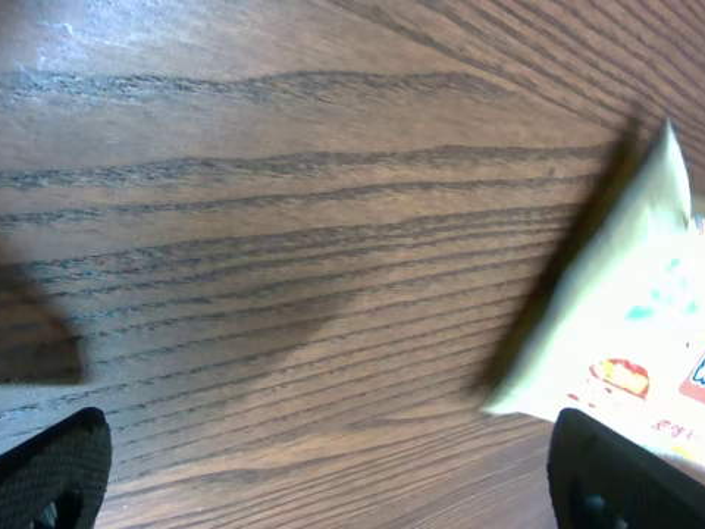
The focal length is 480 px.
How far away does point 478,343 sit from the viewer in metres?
0.198

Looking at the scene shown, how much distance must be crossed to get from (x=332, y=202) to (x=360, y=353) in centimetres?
5.7

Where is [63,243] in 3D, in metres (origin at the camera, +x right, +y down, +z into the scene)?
(-0.053, -0.004, 0.084)

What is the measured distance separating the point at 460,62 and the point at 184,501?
5.67 inches

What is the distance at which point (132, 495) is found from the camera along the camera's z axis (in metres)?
0.123

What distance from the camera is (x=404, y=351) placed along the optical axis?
16.9 centimetres

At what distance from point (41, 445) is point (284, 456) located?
0.094 meters

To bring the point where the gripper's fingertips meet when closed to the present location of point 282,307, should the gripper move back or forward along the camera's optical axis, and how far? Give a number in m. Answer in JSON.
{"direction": "forward", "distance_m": 0.030}

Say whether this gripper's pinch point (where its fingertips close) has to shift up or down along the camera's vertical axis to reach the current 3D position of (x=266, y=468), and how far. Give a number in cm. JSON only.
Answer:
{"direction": "down", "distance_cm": 3.2}

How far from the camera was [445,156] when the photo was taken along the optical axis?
13.6cm

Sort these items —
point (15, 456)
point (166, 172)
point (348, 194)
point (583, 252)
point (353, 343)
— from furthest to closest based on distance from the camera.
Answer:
1. point (583, 252)
2. point (353, 343)
3. point (348, 194)
4. point (166, 172)
5. point (15, 456)

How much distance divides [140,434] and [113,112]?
7.8 cm

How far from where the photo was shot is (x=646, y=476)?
0.229 ft

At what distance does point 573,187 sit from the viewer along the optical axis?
186 mm

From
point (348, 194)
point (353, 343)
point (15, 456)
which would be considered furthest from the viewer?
point (353, 343)

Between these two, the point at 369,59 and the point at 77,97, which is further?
the point at 369,59

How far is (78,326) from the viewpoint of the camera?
93 mm

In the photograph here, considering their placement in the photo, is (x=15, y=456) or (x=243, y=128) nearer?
(x=15, y=456)

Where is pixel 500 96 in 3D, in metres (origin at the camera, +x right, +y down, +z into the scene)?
(0.042, -0.048, 0.138)

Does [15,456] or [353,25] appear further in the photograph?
[353,25]

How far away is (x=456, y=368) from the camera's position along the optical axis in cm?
19.7

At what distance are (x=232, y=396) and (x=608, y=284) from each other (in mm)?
158

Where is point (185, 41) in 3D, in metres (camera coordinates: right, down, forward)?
(-0.029, -0.039, 0.082)

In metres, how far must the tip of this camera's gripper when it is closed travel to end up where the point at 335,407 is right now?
0.066

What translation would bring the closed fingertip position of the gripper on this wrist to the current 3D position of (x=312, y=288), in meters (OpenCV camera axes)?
(-0.004, -0.027, 0.033)

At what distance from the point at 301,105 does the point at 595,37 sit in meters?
0.106

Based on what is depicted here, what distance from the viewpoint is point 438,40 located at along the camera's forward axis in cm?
11.6
